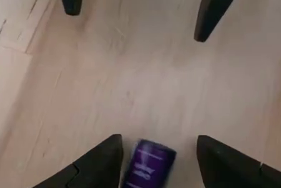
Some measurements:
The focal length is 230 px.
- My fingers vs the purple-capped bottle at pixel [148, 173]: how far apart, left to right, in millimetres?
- 6 mm left
